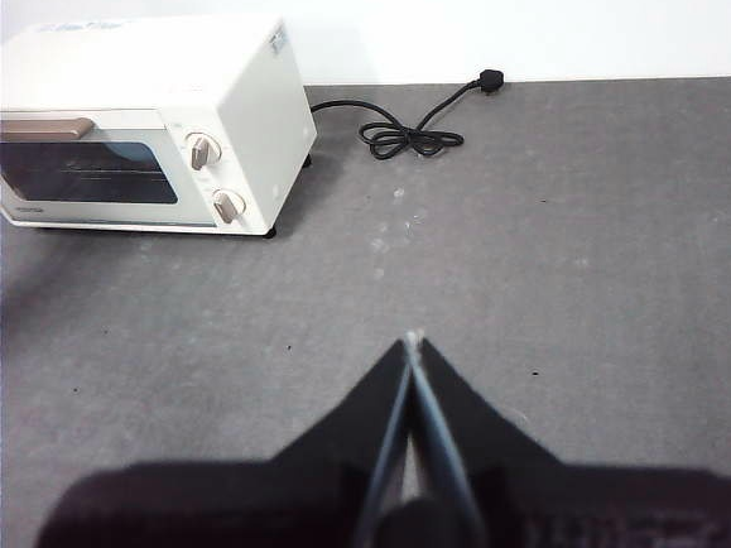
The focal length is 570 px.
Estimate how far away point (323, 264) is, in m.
0.66
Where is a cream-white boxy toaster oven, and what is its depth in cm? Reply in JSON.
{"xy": [155, 124], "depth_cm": 56.7}
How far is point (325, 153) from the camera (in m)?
0.81
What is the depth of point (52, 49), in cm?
67.4
